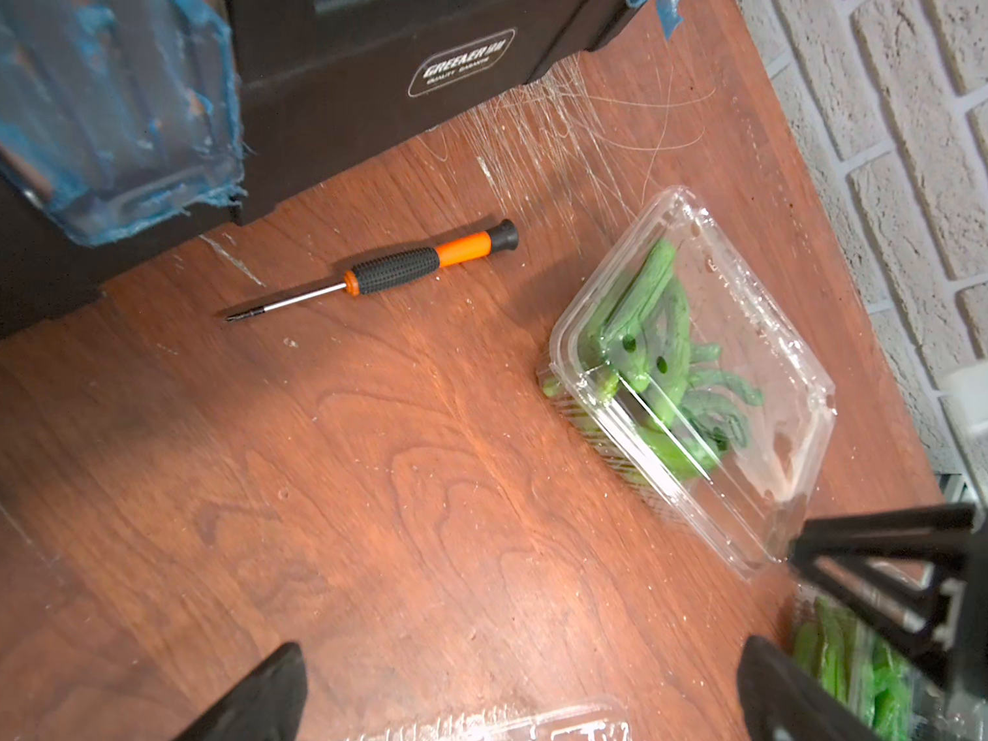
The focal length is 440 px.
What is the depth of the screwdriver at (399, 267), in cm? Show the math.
Real size: about 14.4 cm
Edge pixels: (227, 320), (517, 232)
Apparent size = sqrt((517 - 227)^2 + (320 - 232)^2) = 303 px
Depth = focal length * real size / apparent size = 440 * 14.4 / 303 = 20.9 cm
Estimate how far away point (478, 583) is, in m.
0.221
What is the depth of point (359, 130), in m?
0.178
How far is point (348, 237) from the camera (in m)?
0.210
